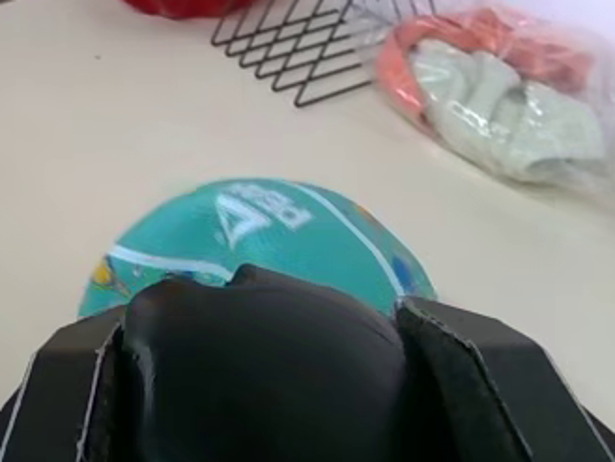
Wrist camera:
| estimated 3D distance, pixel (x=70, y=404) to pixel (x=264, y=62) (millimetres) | 728 |
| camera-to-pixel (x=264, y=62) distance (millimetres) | 768 |
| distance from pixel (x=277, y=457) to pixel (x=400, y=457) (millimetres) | 13 |
